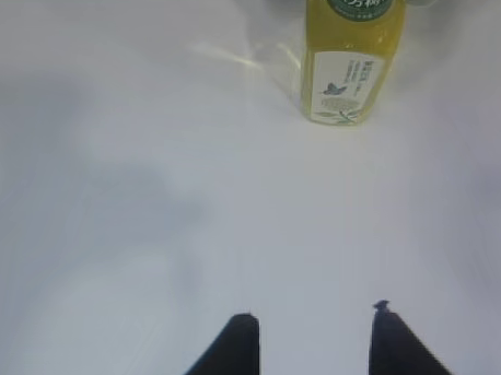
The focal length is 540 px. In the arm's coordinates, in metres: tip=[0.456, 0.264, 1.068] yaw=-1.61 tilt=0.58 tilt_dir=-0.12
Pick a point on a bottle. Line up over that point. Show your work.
Bottle: pixel (353, 48)
Spot straight below the gripper: (287, 331)
Offset right in the picture: about 0.035 m
Offset up in the picture: about 0.169 m
Picture right, in the arm's axes = (cos(yaw), sin(yaw)) = (cos(-1.61), sin(-1.61)) = (-0.039, -0.999)
Picture up, in the arm's axes = (-sin(yaw), cos(yaw)) = (0.999, -0.039)
Move = offset right * picture right + offset up * picture up = 0.035 * (-0.039, -0.999) + 0.169 * (0.999, -0.039) = (0.167, -0.042) m
Target = tip + move = (0.456, 0.264) + (0.167, -0.042) = (0.623, 0.222) m
Distance to move = sqrt(0.167^2 + (-0.042)^2) = 0.172 m
Lined up before the move (within 0.02 m)? 0.172 >= 0.02, so no
